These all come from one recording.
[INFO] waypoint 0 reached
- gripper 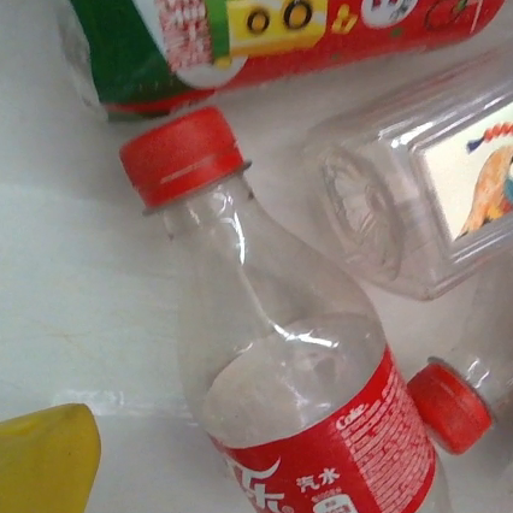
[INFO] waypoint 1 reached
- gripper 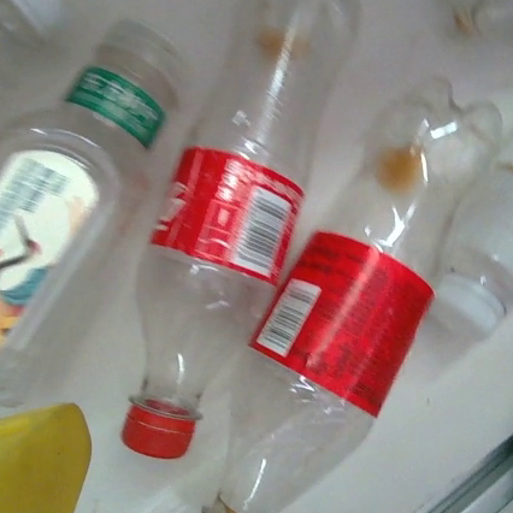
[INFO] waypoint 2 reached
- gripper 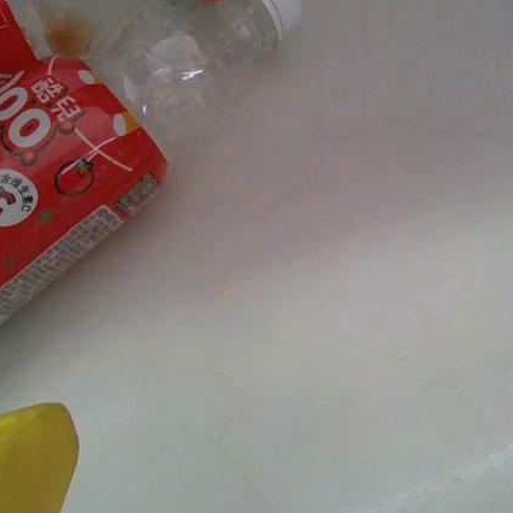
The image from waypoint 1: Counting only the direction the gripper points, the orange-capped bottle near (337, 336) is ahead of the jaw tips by 9.4cm.
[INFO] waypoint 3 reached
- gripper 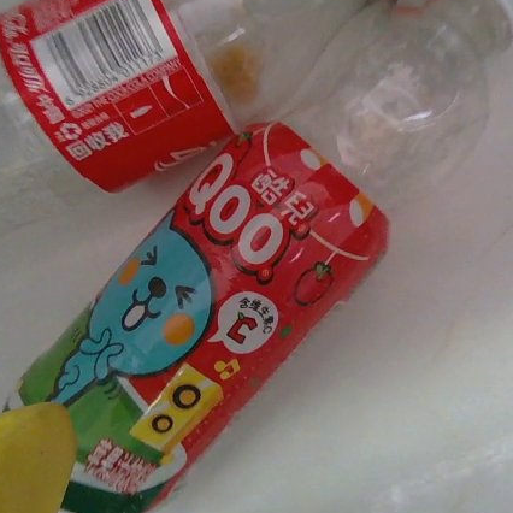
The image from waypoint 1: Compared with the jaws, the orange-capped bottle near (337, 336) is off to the right.
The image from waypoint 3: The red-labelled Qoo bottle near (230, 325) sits 12.4cm from the camera.
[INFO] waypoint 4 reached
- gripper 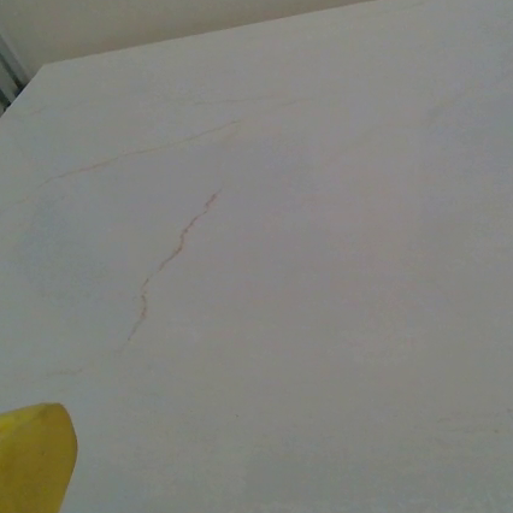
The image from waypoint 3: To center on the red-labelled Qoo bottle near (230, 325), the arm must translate left.
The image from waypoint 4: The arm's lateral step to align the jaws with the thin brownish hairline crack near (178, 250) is 6.3cm left.
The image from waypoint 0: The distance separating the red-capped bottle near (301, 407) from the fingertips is 2.7cm.
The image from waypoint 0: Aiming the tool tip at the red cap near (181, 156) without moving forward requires 3.1cm left and 4.3cm up.
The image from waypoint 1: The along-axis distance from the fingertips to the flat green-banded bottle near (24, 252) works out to 8.0cm.
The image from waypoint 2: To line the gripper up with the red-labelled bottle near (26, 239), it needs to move 8.9cm left.
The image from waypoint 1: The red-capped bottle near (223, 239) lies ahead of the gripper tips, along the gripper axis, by 10.4cm.
